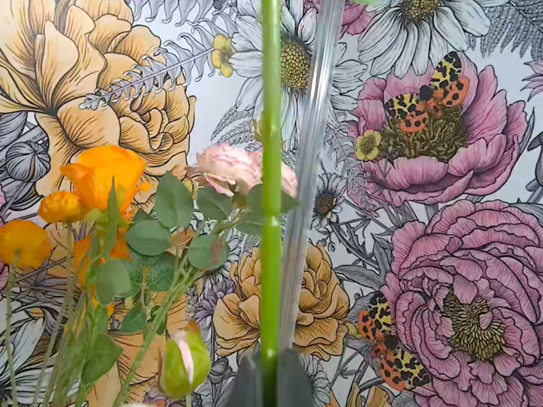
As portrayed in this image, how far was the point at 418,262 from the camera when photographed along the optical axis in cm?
71.5

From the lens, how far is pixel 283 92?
2.628 feet

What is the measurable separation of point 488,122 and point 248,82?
1.395 ft

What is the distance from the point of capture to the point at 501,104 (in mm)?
620

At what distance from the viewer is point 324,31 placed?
0.831 meters

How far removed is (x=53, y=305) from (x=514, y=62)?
77.4 cm

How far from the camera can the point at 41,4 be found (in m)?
0.476

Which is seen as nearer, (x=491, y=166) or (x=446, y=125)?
(x=491, y=166)

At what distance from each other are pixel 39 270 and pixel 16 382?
0.460ft

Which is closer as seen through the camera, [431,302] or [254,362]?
[254,362]

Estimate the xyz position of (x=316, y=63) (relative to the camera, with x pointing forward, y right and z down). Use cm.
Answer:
(84.0, 9.9, -29.4)

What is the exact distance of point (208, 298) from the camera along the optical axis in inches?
30.05

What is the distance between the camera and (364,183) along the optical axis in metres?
0.791

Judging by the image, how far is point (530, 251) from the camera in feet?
1.969

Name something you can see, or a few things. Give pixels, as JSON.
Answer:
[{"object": "green stem", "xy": [270, 121]}]

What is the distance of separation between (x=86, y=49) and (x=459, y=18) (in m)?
0.617

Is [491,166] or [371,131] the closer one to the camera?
[491,166]

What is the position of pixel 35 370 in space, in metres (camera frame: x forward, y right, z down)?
(0.566, -0.325, 0.210)
